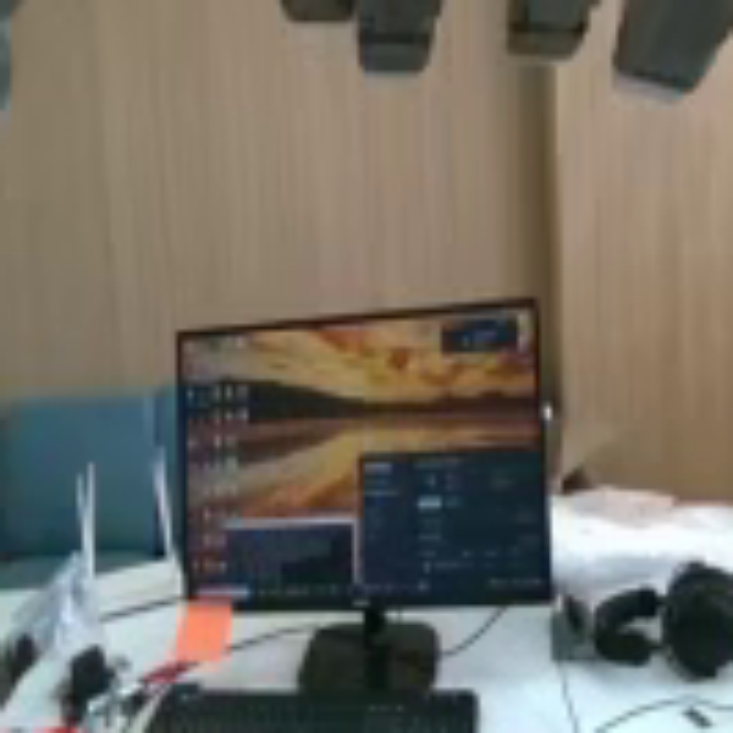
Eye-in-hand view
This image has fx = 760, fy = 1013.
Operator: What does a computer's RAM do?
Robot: It temporarily holds the data and programs the computer is using so they can be reached quickly.
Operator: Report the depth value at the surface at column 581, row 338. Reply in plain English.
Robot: It's 8.1 feet away.
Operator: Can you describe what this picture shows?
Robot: A lit computer screen stands on a cluttered white desk with a keyboard in front of it and black headphones to the right, against a wood-look wall.
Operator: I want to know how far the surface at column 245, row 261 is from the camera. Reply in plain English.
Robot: I'd say 8.8 feet.
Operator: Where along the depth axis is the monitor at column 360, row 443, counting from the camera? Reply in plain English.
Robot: Roughly 3.5 feet from the viewpoint.
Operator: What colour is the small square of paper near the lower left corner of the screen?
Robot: Bright orange
